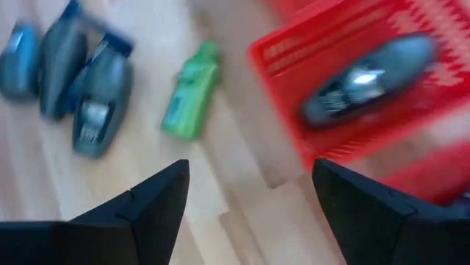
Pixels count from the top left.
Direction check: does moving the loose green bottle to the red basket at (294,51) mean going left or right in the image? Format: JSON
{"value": "right"}
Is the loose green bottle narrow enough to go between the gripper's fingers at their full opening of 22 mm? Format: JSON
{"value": false}
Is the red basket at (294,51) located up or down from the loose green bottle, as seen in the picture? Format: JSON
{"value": "up"}
